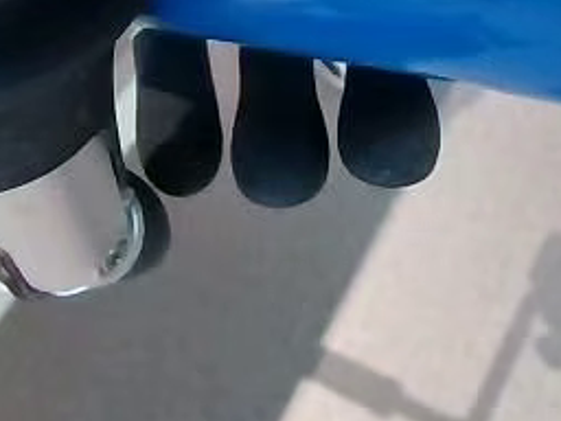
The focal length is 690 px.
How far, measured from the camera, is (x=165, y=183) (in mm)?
145

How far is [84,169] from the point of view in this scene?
104mm

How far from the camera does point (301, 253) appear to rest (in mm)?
540

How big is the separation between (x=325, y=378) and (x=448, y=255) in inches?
4.74

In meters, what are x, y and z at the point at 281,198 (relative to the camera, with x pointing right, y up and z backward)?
(0.000, 0.003, -0.137)

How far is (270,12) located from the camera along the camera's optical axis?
7.9cm

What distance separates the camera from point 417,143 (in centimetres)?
12.2

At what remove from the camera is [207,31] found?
0.088m

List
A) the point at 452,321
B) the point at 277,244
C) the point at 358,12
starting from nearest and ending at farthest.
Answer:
1. the point at 358,12
2. the point at 452,321
3. the point at 277,244

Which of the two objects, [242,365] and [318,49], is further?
[242,365]

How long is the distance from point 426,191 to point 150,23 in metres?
0.447

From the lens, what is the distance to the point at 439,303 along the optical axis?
1.585 ft

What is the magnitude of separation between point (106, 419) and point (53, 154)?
48.4 centimetres

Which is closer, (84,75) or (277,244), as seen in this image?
(84,75)

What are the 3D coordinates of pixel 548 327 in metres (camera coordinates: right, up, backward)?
(0.171, -0.073, -0.449)

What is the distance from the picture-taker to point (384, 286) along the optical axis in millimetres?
504

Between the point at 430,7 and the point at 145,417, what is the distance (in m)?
0.505

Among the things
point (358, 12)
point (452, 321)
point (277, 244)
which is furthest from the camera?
point (277, 244)

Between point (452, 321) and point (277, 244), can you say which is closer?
point (452, 321)

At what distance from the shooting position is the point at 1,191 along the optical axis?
0.319ft

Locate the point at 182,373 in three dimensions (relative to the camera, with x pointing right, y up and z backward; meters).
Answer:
(-0.072, -0.119, -0.535)

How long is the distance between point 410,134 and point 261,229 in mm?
441
